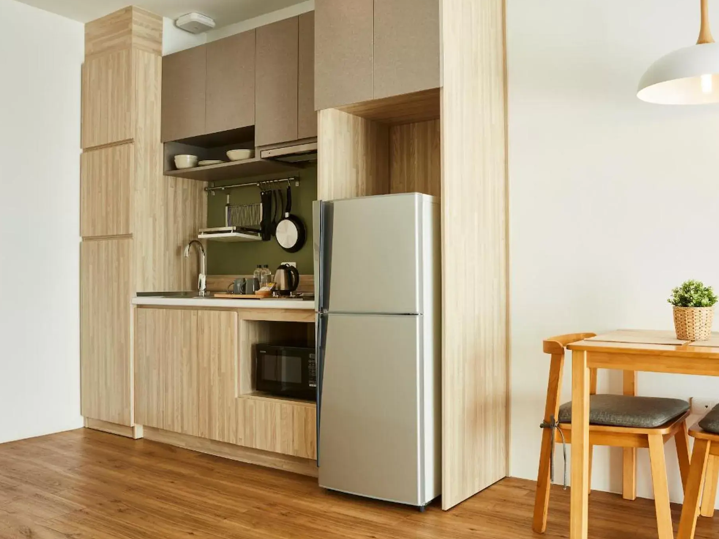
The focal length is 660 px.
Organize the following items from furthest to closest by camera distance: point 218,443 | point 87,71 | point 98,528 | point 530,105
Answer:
1. point 87,71
2. point 218,443
3. point 530,105
4. point 98,528

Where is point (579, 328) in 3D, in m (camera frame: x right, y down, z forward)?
(1.06, 0.29, 3.12)

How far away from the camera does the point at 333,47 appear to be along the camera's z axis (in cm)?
331

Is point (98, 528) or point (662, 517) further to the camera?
point (98, 528)

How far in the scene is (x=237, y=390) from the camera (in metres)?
3.70

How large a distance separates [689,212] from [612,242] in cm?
36

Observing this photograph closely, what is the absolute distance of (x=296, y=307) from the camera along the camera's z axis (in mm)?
3451

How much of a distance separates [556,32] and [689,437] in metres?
2.02

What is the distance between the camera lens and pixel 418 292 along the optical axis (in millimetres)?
2842

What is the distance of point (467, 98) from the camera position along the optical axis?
9.99ft

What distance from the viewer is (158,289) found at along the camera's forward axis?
4.49m

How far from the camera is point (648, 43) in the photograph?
2910mm

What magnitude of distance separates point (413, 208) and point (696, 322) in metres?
1.22

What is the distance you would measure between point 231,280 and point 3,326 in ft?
4.66

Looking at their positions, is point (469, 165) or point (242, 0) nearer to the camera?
point (469, 165)

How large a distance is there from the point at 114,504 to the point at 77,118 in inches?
111

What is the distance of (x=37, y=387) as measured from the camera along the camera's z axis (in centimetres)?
442

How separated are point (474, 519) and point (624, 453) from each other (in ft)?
2.62

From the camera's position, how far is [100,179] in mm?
4536

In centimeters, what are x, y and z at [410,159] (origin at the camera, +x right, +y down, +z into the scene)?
(29, -62, 368)

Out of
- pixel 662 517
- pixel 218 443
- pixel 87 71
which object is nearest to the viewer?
pixel 662 517

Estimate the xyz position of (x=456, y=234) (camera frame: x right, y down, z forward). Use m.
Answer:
(0.44, -0.16, 2.94)

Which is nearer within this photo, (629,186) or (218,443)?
(629,186)
